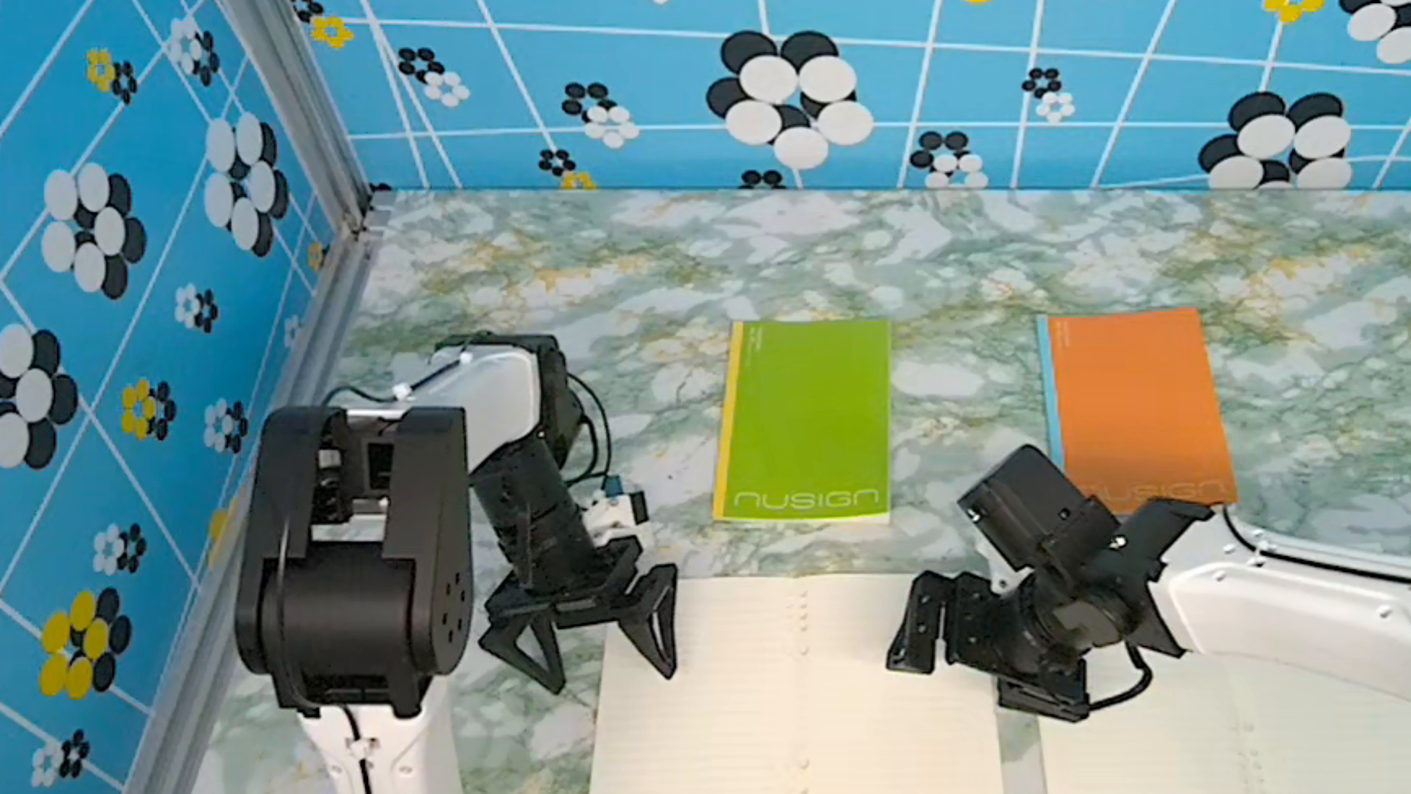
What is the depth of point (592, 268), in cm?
117.3
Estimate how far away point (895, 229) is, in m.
1.211
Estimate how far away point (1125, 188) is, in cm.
123.7
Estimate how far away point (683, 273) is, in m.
1.169
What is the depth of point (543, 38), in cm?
113.0
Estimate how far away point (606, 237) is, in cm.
120.9
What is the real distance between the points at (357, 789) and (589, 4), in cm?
72.3
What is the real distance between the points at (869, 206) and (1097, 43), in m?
0.278
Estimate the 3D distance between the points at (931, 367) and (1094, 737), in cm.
35.6
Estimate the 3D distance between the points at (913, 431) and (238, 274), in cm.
63.4
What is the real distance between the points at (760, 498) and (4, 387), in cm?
53.6
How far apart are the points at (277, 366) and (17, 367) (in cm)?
35.8
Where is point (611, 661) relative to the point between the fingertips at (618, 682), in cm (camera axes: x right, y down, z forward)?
-0.9, -0.9, 2.2
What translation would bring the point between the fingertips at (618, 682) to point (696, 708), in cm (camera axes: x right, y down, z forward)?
5.9, 1.8, -0.5
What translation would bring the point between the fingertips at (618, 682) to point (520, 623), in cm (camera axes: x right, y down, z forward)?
-7.0, -4.6, -0.8
